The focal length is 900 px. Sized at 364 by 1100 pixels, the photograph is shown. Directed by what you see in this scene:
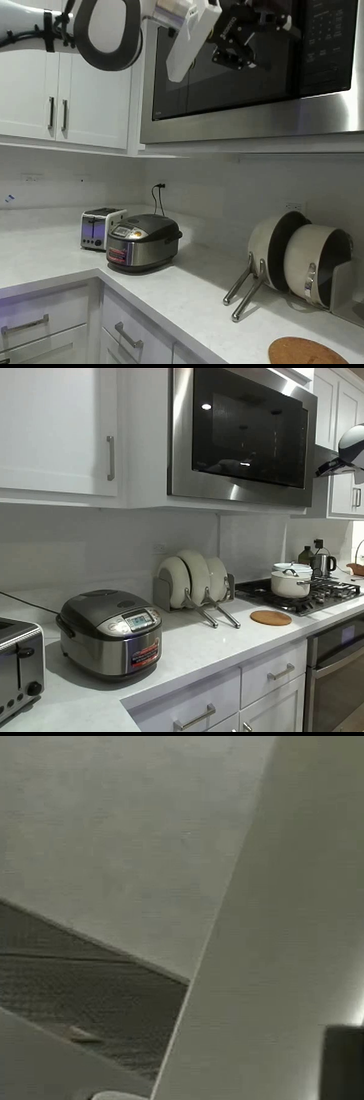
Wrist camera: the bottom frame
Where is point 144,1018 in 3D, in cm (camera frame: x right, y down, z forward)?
(-3.0, 8.7, 78.7)

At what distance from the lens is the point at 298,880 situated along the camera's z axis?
12.15 inches

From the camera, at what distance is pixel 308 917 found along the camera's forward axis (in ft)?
1.00

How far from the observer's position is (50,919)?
1.12m

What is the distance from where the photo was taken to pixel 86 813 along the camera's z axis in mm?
1102

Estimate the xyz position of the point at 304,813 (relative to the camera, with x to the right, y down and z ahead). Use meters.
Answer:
(0.042, -0.036, 0.309)

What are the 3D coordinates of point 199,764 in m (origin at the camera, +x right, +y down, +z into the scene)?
(0.023, -0.170, 1.029)

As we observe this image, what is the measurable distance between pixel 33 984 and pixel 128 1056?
154mm

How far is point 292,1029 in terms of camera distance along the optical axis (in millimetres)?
306

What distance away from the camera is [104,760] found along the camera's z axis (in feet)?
3.59

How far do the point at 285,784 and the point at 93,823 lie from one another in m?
0.80

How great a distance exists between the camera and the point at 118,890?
1.07 meters

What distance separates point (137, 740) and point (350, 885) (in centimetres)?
80.3

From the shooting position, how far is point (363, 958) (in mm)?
295

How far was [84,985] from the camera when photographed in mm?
834

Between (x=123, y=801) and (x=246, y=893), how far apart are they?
0.77m
